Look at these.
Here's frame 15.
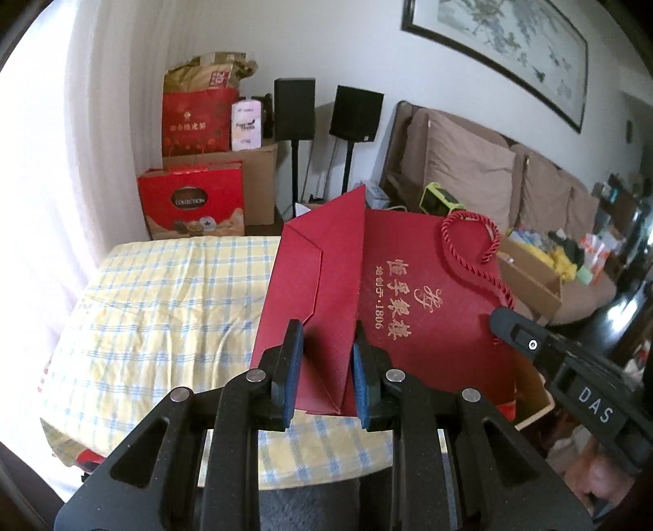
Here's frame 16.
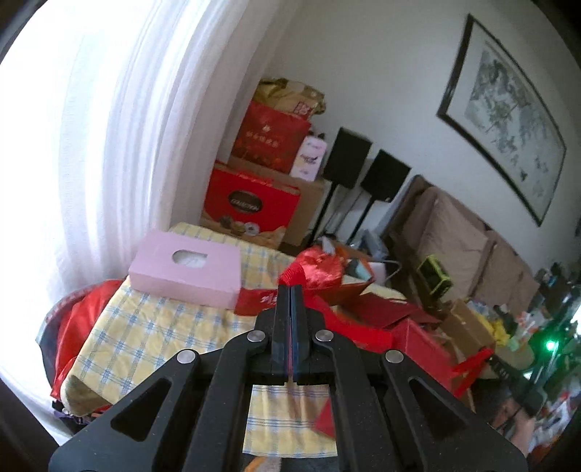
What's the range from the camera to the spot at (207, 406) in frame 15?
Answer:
Approximately 6.7 centimeters.
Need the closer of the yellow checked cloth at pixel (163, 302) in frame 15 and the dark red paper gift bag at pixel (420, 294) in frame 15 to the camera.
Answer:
The dark red paper gift bag.
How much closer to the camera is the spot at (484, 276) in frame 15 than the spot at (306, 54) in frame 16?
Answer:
69.6 centimeters.
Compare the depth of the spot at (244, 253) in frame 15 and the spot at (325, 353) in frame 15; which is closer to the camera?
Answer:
The spot at (325, 353) in frame 15.
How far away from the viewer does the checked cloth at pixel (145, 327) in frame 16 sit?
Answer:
Approximately 23.6 centimeters.
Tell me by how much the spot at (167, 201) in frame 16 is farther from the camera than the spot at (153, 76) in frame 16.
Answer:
Approximately 16.5 centimeters.
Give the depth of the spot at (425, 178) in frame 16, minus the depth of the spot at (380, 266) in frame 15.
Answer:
95.9 centimeters.
